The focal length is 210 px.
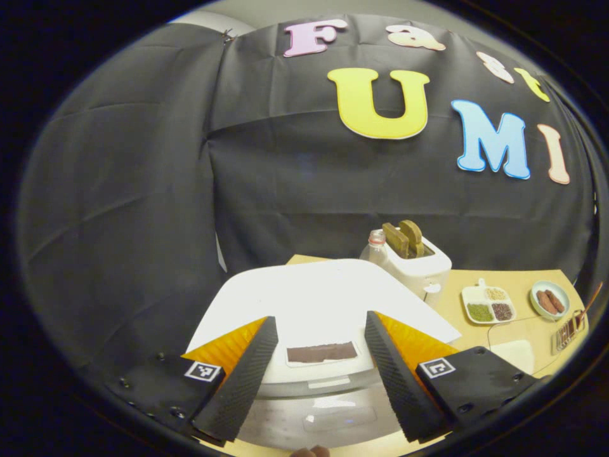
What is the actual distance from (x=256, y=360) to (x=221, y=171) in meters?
0.833

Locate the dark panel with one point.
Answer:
(320, 352)

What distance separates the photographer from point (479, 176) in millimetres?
479

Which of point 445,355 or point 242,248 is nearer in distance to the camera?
point 445,355

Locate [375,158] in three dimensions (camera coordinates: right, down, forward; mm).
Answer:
(230, -261, 599)

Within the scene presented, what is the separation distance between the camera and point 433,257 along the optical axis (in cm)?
37.0

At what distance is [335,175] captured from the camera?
0.652 metres

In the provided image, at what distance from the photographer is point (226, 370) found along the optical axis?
0.069 meters

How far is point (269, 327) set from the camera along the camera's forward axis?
128 mm

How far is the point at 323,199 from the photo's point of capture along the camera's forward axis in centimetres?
68.7

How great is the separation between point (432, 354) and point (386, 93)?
0.774 metres

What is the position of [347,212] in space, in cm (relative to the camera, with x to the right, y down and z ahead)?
(14.7, -6.1, 67.6)

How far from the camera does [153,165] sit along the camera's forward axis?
53.3 centimetres

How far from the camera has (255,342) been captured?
101 mm

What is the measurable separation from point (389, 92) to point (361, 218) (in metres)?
0.530

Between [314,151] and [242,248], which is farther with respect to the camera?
[242,248]

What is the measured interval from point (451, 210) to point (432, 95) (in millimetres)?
474

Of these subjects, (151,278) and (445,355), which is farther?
(151,278)
